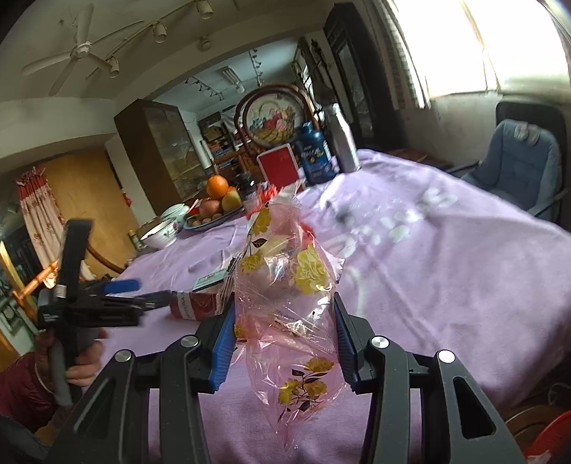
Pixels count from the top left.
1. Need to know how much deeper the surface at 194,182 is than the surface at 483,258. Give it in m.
2.887 metres
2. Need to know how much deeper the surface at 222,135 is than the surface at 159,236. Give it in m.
4.095 metres
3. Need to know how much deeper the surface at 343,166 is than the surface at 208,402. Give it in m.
0.516 metres
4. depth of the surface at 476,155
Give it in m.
0.903 metres
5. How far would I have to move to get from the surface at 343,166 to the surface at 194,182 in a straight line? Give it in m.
2.853 metres
